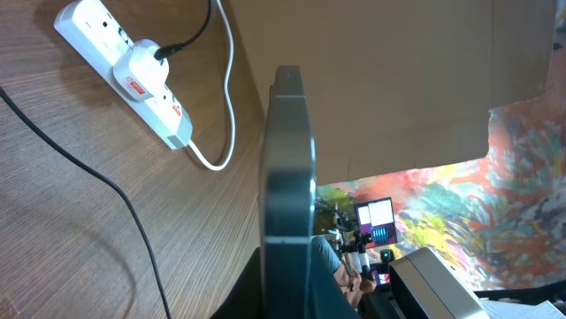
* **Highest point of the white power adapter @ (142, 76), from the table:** 2.4 in
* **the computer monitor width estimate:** 12.3 in
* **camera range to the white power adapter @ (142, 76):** 12.4 in
